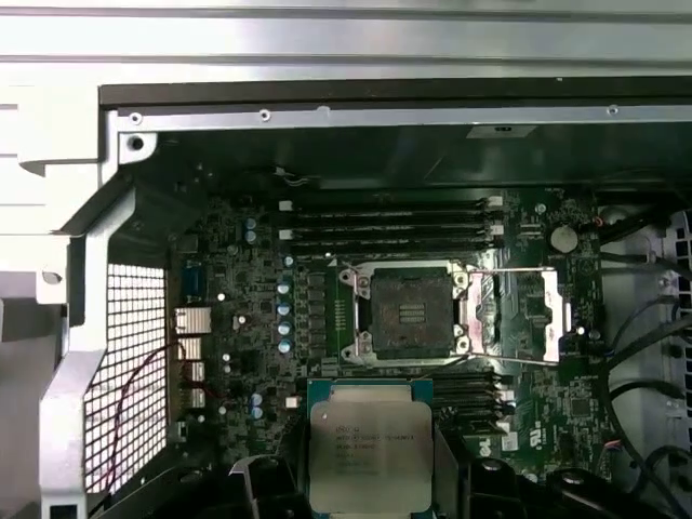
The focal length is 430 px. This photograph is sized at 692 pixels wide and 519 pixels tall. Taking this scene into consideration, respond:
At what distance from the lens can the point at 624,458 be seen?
0.312 meters

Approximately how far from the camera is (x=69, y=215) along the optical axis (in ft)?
0.541

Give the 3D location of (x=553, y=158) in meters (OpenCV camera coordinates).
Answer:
(0.125, -0.064, 0.255)

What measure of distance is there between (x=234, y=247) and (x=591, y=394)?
11.22 inches

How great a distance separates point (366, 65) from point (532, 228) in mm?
181

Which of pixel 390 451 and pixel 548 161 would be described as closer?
pixel 390 451

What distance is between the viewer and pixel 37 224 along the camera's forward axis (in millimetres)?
328

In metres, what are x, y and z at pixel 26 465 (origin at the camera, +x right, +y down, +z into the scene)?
(-0.236, 0.149, 0.315)

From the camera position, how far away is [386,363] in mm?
311

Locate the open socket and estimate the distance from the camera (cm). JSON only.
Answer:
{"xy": [412, 315], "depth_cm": 31.2}

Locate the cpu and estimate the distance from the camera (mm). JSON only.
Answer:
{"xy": [370, 442], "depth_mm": 149}

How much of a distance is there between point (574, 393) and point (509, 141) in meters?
0.200

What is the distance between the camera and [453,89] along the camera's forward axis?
0.168 metres

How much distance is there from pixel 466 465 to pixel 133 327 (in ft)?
0.618

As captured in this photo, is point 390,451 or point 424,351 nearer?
point 390,451

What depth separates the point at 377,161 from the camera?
25.3 centimetres

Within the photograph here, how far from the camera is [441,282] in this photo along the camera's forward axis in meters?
0.313

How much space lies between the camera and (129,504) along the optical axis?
0.092 metres

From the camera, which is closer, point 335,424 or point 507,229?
point 335,424
